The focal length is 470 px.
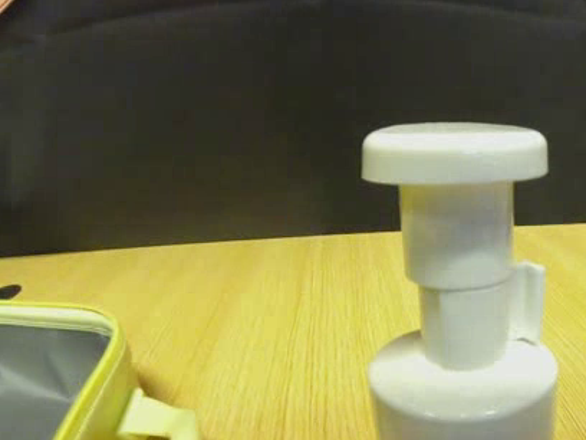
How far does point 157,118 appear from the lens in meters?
0.567

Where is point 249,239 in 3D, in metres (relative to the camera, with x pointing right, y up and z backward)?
(-0.059, -0.027, -0.607)

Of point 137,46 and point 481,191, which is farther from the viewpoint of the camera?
point 137,46

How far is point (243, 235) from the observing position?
60.6 centimetres

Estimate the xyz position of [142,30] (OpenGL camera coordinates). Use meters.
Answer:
(-0.214, 0.266, -0.524)

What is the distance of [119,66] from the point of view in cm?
54.1

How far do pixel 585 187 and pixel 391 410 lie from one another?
546mm

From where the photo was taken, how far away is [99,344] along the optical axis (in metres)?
0.295

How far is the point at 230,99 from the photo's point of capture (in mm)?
550

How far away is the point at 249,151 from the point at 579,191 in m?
0.425

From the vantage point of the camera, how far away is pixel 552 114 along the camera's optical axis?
466 mm

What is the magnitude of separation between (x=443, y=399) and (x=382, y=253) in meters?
0.434

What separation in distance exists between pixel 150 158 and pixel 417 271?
556mm

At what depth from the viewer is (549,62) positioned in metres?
0.433

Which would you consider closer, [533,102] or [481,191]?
[481,191]

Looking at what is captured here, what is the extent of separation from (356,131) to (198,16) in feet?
0.869

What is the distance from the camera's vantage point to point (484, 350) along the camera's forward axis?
0.085 m

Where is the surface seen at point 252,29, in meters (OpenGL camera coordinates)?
(-0.068, 0.256, -0.517)

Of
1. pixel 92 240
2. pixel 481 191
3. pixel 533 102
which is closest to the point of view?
pixel 481 191

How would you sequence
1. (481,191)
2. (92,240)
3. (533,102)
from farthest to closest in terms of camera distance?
(92,240) → (533,102) → (481,191)

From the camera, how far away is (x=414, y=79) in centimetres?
49.3

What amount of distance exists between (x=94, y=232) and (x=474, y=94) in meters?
0.551
